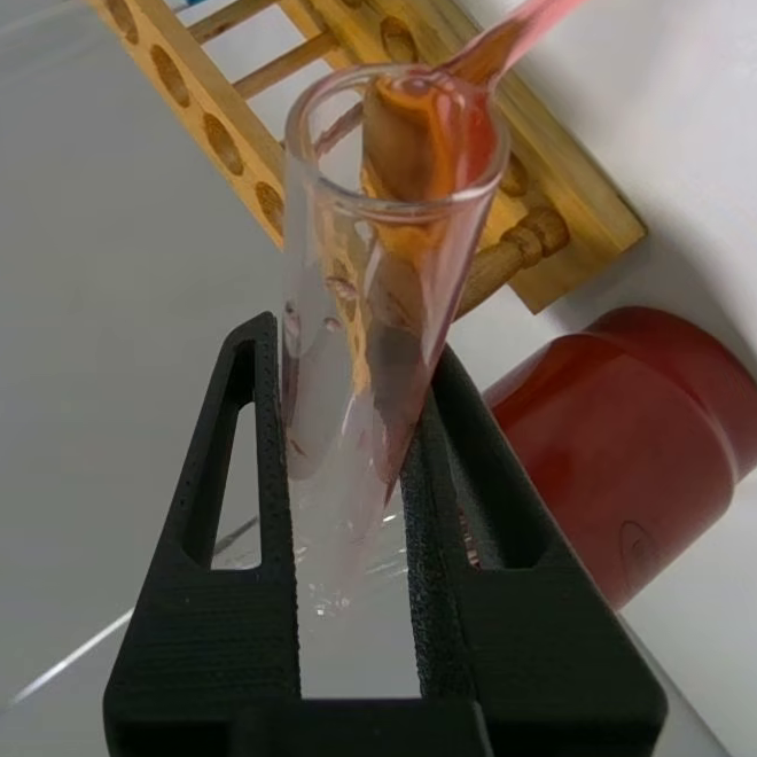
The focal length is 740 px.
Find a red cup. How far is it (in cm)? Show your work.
Pixel: (634, 416)
Edges: (571, 335), (707, 527)
Size in the image = √((707 − 571)² + (527 − 335)²) = 235 px
True size ≈ 7.1 cm
Distance from the camera = focal length × true size ÷ size in the image = 740 × 7.1 ÷ 235 = 22.4 cm
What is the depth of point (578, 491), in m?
0.208
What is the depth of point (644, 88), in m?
0.199
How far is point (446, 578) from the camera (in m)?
0.079
